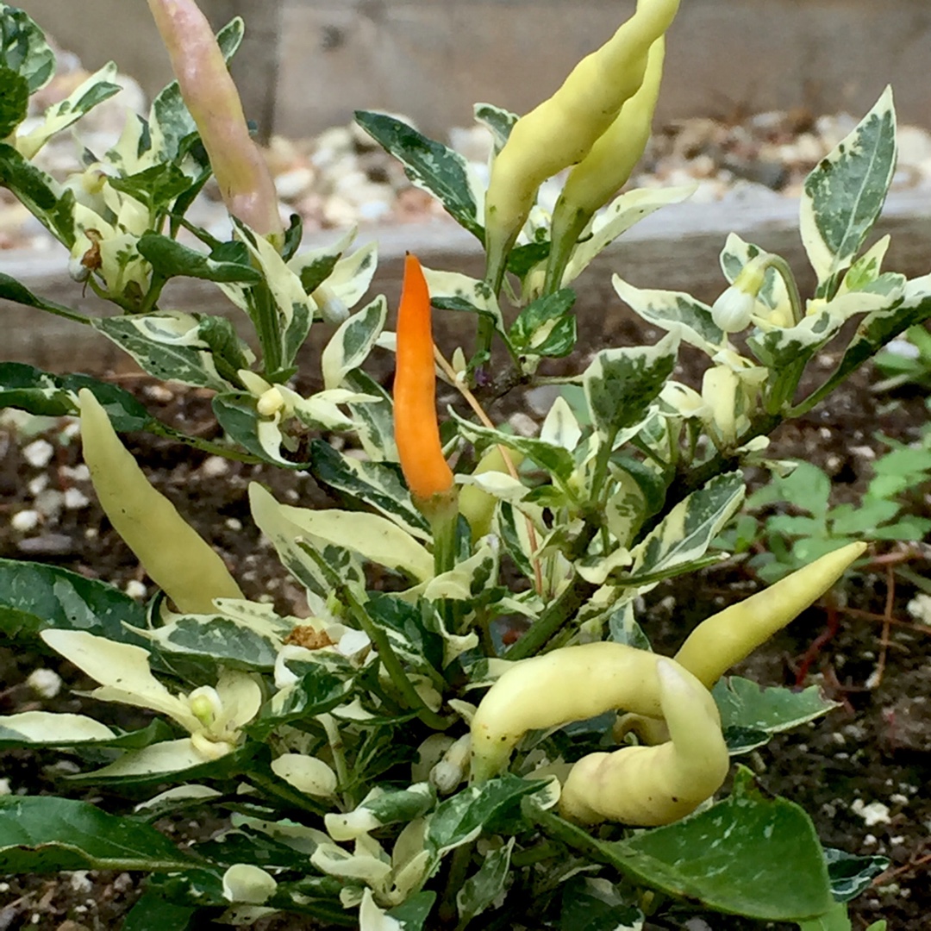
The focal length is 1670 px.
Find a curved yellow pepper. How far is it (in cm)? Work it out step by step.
Position in the image: (603, 167)
Opposite edges: (544, 289), (665, 37)
Span in the image = √((665 − 544)² + (289 − 37)²) = 280 px
Actual span ≈ 5.3 cm
Depth = focal length × actual span ÷ span in the image = 1670 × 5.3 ÷ 280 = 31.6 cm
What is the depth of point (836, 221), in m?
0.325
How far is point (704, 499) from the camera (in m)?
0.310
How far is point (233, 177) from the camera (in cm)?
31.7
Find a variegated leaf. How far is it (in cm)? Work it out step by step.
Position in the image: (848, 194)
Opposite edges: (818, 296), (889, 88)
Span in the image = √((889 − 818)² + (296 − 88)²) = 220 px
Actual span ≈ 4.3 cm
Depth = focal length × actual span ÷ span in the image = 1670 × 4.3 ÷ 220 = 32.6 cm
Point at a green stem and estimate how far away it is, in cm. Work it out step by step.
Position in the image: (393, 662)
Opposite edges: (340, 585), (438, 729)
Span in the image = √((438 − 340)² + (729 − 585)²) = 174 px
Actual span ≈ 3.2 cm
Depth = focal length × actual span ÷ span in the image = 1670 × 3.2 ÷ 174 = 30.7 cm
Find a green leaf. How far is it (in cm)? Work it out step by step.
Position in the image: (722, 857)
Opposite edges: (524, 809), (826, 868)
Span in the image = √((826 − 524)² + (868 − 809)²) = 308 px
Actual span ≈ 5.0 cm
Depth = focal length × actual span ÷ span in the image = 1670 × 5.0 ÷ 308 = 27.1 cm
